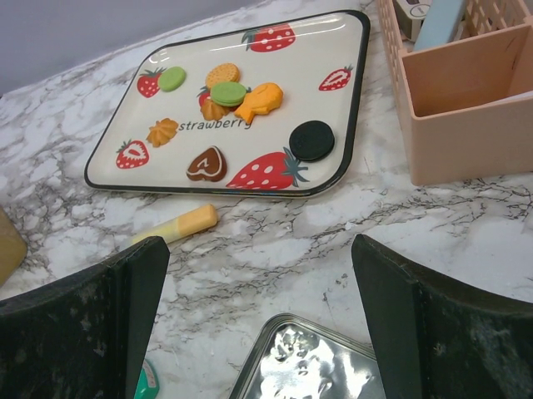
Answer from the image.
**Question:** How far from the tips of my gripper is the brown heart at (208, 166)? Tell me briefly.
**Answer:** The distance from the fingertips to the brown heart at (208, 166) is 230 mm.

